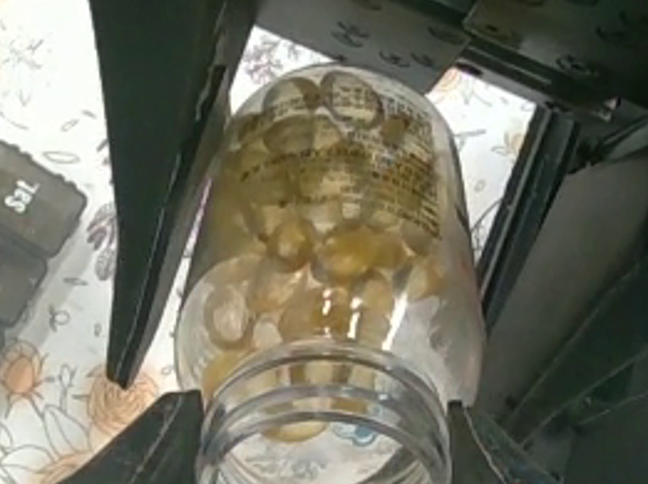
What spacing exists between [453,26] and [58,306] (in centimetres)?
22.7

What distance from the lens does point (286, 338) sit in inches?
5.62

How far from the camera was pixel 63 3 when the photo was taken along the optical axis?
38.5cm

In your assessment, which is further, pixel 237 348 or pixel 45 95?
pixel 45 95

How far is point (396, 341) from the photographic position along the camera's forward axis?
14.5cm

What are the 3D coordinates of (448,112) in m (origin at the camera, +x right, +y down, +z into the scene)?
(0.058, -0.060, 0.458)

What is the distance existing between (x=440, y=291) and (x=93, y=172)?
0.793ft

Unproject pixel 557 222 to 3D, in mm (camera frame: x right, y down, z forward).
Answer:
(50, -4, 207)

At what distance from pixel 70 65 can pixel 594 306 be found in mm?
271

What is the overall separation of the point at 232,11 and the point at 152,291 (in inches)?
2.11

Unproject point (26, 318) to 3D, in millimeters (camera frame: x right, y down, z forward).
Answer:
(-104, 27, 339)

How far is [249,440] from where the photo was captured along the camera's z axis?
0.397 feet

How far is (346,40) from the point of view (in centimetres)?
19.0

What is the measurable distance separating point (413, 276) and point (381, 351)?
0.66 inches

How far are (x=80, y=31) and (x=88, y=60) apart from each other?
0.01 m

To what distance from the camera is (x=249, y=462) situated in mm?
113

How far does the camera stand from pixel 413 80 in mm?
197

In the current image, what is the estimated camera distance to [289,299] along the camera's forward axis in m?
0.15

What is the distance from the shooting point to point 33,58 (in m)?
0.37

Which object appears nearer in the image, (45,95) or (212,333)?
(212,333)
